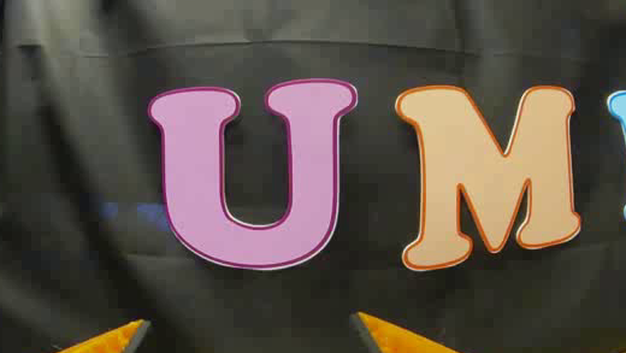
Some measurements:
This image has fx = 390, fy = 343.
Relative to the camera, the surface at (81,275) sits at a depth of 0.57 m.
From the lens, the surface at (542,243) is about 0.56 m away.
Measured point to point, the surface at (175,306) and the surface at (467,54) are 0.69 m apart.
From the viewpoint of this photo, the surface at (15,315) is 0.50 m away.
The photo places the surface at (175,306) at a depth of 0.58 m.
